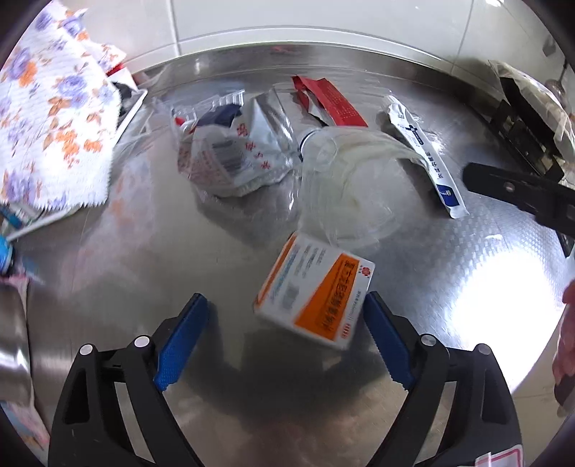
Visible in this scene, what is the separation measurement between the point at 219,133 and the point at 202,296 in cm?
8.4

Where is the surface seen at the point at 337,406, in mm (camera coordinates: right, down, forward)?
(27, 91, 90)

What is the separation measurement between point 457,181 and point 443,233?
0.272 feet

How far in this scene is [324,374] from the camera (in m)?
0.099

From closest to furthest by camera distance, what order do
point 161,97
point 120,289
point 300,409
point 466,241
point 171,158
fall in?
point 300,409 → point 120,289 → point 466,241 → point 171,158 → point 161,97

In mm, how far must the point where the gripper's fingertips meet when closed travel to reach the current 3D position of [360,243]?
57

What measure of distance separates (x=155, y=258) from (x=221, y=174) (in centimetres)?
7.2

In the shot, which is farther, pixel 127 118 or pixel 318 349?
pixel 127 118

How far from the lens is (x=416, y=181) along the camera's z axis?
16.9 centimetres

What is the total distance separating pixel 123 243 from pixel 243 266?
99 mm

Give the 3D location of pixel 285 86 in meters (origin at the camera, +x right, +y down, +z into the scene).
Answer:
(-0.001, -0.207, 0.255)

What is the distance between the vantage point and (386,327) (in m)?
0.081

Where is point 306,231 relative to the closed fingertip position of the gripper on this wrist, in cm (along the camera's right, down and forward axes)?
(1.3, -3.8, 1.1)

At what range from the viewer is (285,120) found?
0.323 feet

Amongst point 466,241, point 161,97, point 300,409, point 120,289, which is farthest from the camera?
point 161,97

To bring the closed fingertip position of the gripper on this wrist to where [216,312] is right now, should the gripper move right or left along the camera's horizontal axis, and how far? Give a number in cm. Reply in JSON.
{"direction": "left", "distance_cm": 3.9}

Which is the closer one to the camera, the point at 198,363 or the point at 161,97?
the point at 198,363

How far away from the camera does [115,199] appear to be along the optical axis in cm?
15.5

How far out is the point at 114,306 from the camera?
111 mm

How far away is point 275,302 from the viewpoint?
10.1 cm

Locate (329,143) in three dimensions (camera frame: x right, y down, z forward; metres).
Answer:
(0.020, -0.044, 0.097)

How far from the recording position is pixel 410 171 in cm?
17.5

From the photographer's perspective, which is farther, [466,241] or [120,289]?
[466,241]

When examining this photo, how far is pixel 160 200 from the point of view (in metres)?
0.153

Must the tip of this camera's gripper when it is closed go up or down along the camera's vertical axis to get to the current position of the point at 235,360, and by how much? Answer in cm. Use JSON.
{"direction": "down", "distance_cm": 3.2}

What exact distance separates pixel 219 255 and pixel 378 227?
0.108 meters
